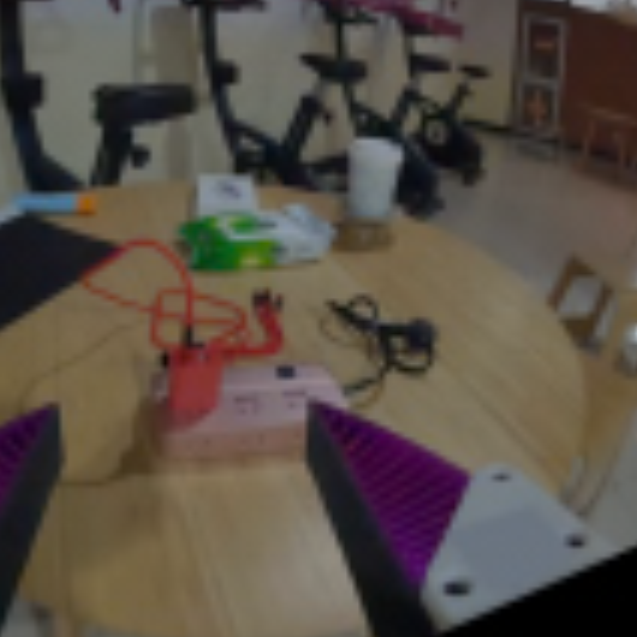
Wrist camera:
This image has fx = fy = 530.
Ranking pixel (291,9) and pixel (591,171) by depth, the farther comes out as pixel (591,171).
Pixel (147,513) sits 1 ft from the camera.
The camera is separated from pixel (483,69) by 13 ft.
The distance between the camera and pixel (39,15) comes out to 5 ft.
Along the camera's viewing axis, pixel (297,333) is 2 ft out.
